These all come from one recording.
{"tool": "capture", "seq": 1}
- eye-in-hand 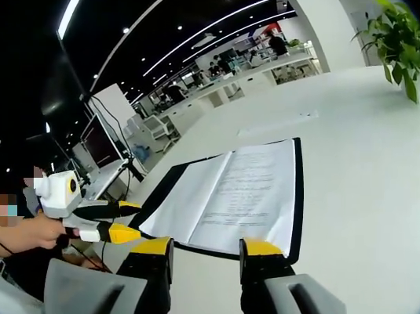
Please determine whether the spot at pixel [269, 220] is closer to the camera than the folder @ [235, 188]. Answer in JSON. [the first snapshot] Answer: {"estimate": true}
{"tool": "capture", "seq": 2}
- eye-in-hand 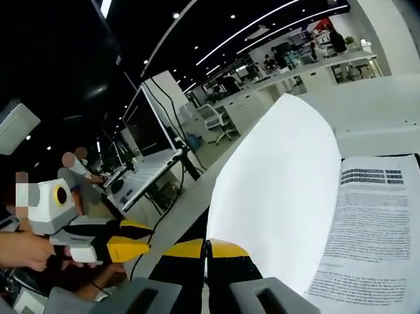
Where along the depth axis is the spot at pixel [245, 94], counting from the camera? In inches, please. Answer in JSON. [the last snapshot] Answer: {"estimate_in": 99.7}
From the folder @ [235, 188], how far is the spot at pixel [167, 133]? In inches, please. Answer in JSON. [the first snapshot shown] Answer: {"estimate_in": 122.7}
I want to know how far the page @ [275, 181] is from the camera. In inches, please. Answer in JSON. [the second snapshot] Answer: {"estimate_in": 5.7}
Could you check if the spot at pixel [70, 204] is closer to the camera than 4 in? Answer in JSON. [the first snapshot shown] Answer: {"estimate": false}
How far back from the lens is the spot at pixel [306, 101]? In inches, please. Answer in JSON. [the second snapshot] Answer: {"estimate_in": 27.7}
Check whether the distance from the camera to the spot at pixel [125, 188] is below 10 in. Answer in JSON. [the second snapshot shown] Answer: {"estimate": false}
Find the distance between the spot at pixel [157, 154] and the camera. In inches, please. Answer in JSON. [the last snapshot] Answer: {"estimate_in": 23.7}
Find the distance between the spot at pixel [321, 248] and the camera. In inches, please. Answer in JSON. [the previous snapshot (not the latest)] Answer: {"estimate_in": 6.2}
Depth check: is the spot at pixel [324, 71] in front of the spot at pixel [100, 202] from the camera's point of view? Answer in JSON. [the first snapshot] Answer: {"estimate": false}
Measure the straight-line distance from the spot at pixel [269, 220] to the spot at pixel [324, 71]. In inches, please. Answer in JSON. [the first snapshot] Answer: {"estimate_in": 120.8}
